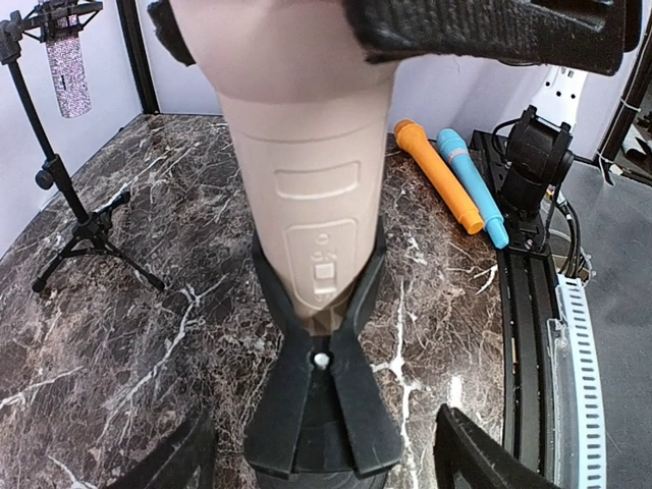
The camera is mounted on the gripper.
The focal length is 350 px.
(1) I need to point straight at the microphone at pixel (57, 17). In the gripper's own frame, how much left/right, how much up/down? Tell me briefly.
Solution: Go 25.3 centimetres left and 19.8 centimetres up.
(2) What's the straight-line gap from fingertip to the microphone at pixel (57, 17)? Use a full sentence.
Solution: The distance from the fingertips to the microphone at pixel (57, 17) is 39.2 centimetres.
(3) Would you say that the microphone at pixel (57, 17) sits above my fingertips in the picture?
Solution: Yes.
